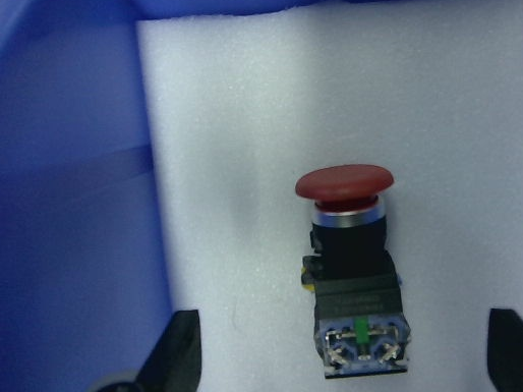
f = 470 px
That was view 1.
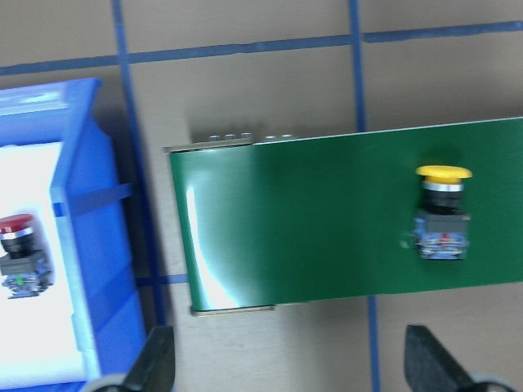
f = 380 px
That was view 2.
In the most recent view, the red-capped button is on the left.
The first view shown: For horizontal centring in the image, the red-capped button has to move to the left.
